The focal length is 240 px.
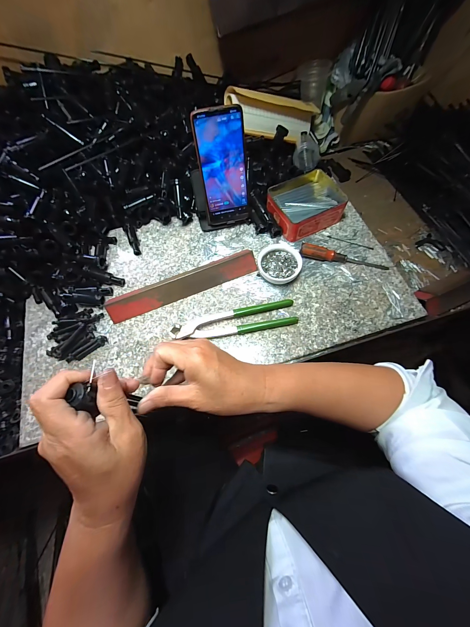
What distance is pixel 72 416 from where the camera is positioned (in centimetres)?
17.0

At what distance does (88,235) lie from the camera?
46.2 cm

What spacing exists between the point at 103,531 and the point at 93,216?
1.544 ft

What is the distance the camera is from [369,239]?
457mm

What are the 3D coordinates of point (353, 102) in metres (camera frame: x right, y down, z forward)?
(0.242, -0.432, 0.498)

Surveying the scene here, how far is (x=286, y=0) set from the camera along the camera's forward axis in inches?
15.81

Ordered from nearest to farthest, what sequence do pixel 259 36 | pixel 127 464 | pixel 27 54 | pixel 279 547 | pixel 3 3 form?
pixel 127 464 → pixel 279 547 → pixel 3 3 → pixel 27 54 → pixel 259 36

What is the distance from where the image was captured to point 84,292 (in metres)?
0.419

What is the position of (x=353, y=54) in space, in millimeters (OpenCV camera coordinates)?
(239, -522, 492)

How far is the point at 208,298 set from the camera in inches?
16.52

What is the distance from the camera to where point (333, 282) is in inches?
16.65

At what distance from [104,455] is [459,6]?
950 millimetres

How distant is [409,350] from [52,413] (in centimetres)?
83.0

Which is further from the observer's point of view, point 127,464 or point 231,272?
point 231,272

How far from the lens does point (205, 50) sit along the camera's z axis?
1.586ft

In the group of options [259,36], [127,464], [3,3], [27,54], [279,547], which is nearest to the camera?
[127,464]

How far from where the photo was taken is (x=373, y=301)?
0.406 metres

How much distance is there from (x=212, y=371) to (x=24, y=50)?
625mm

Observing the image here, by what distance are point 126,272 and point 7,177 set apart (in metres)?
0.248

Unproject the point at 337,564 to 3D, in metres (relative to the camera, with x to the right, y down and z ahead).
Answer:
(0.077, 0.188, 0.182)

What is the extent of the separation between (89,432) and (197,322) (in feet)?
0.775

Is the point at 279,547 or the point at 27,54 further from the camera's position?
the point at 27,54
